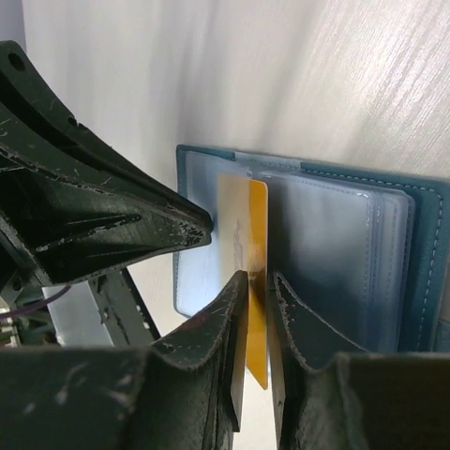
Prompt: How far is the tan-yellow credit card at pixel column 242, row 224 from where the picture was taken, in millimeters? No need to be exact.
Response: about 156 millimetres

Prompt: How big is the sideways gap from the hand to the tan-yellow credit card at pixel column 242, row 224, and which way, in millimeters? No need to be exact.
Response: left 7 millimetres

